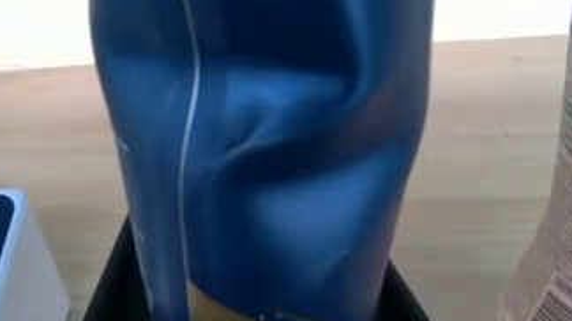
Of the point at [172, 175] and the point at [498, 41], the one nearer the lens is the point at [172, 175].
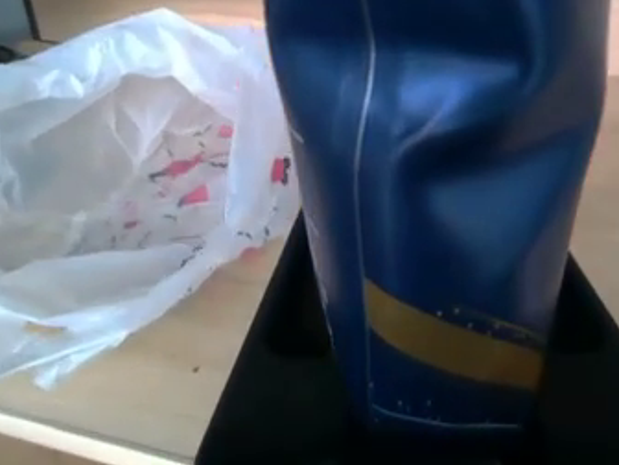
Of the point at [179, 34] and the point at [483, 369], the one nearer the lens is the point at [483, 369].
